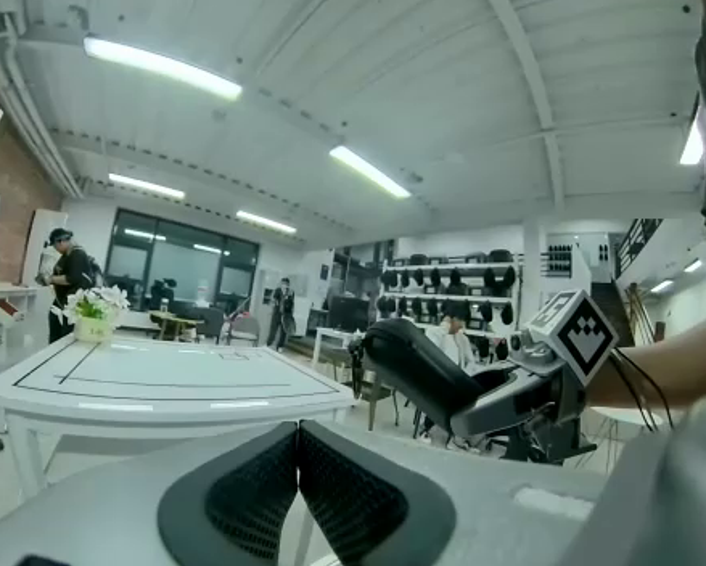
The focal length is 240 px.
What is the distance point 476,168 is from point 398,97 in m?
1.391

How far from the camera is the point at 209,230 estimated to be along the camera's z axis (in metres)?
4.376

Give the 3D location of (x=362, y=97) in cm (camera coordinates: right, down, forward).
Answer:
(15.1, -166.2, 192.8)

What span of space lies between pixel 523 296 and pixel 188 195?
5.844 meters

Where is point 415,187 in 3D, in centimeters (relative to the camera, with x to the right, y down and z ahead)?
(92.3, -136.3, 342.6)

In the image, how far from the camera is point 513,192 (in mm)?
3067

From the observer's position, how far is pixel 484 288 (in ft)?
10.071

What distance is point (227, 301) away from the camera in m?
4.481

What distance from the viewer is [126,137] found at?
6.856 feet

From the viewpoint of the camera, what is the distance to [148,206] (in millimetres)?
3785

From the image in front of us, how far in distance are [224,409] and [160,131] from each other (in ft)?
11.341

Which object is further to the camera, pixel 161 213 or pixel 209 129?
pixel 161 213

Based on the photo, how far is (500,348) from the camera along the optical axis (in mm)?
2775

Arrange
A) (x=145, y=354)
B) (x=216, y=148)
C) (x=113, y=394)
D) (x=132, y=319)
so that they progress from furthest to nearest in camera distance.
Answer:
(x=132, y=319)
(x=216, y=148)
(x=145, y=354)
(x=113, y=394)

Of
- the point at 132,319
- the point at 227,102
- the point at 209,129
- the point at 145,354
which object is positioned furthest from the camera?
the point at 132,319

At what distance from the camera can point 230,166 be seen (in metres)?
3.076

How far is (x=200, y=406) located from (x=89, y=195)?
19.421 feet

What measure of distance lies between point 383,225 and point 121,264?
17.824ft

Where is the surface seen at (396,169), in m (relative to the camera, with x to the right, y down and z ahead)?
(0.594, -1.463, 3.062)

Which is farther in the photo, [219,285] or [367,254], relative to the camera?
[367,254]

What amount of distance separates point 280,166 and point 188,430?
345.0 cm

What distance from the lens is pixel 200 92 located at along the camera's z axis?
67.33 inches

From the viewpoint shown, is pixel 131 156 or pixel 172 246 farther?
pixel 172 246
